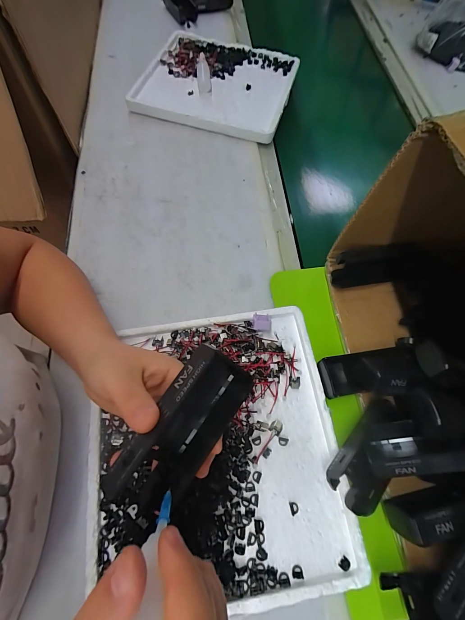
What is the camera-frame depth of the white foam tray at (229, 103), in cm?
54.8
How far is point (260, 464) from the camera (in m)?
0.28
